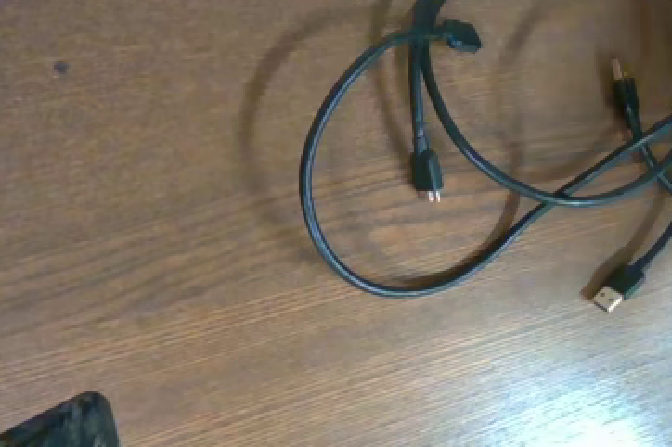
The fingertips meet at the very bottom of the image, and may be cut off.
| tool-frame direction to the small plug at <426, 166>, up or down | down |
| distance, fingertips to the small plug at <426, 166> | 22 centimetres |
